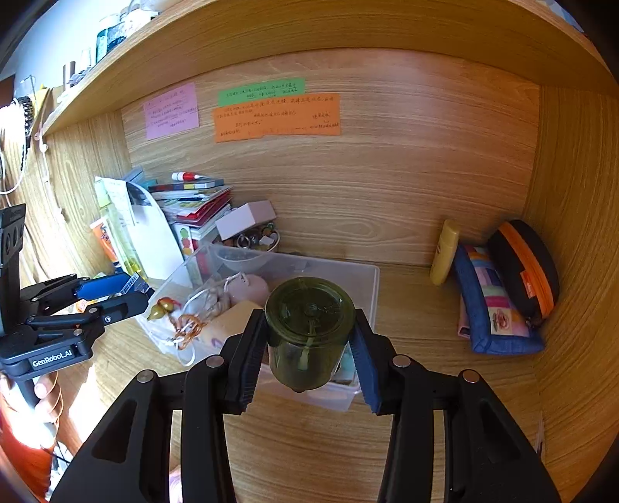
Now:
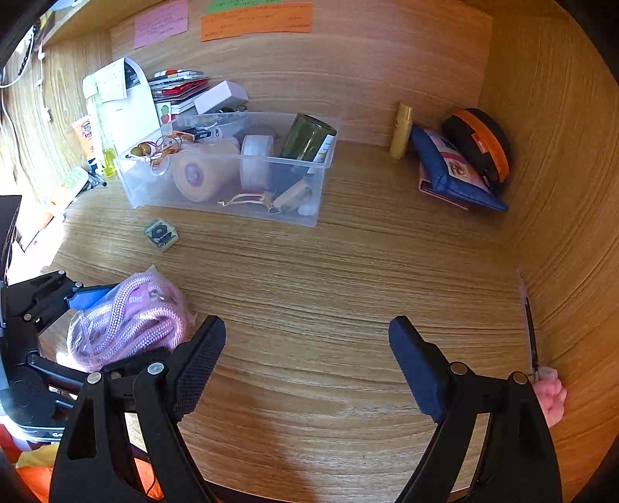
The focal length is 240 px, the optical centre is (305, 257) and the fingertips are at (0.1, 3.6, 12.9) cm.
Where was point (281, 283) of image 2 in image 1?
[312, 471]
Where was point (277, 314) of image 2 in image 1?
[307, 497]
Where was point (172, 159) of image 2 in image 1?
[196, 341]
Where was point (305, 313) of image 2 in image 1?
[331, 497]
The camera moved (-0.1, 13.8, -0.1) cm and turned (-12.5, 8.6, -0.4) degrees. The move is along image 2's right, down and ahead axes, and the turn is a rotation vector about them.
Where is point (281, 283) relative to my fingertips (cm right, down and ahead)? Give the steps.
Match in image 1: (312, 471)
Lens distortion: too large to triangulate
Depth ≈ 19.4 cm
Right of the camera = (x - centre x) · depth / focal length = (281 - 305) · 19.4 / 240 = -1.9 cm
Down from the camera = (y - centre y) · depth / focal length = (283 - 257) · 19.4 / 240 = 2.1 cm
Offset = (right, down, depth) - fingertips = (-1.9, 2.1, 19.4) - (0.1, 3.6, 12.9) = (-2.0, -1.5, 6.5) cm
Between the fingers? no
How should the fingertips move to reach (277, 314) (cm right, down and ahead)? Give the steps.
Match in image 1: (307, 497)
Lens distortion: too large to triangulate
Depth ≈ 17.5 cm
Right of the camera ≈ -2.1 cm
Down from the camera ≈ 4.3 cm
Offset = (right, down, depth) - fingertips = (-2.1, 4.3, 17.5) - (0.1, 3.6, 12.9) = (-2.2, 0.7, 4.6) cm
Between the fingers? no
